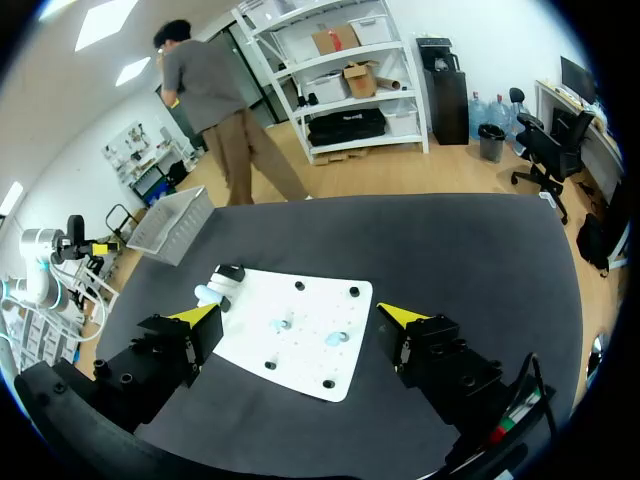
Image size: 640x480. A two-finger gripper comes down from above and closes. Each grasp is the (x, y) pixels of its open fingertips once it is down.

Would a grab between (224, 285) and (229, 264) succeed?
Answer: Yes

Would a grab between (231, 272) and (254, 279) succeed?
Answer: No

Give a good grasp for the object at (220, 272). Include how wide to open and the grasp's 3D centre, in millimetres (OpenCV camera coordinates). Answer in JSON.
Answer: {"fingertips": [[228, 286], [237, 265]], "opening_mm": 44, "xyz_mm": [-132, 75, 361]}

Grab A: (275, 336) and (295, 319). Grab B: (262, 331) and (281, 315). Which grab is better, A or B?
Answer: A

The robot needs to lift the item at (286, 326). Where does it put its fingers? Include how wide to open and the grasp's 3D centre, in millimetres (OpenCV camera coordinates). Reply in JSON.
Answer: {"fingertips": [[280, 344], [287, 306]], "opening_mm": 56, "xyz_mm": [-30, 124, 267]}

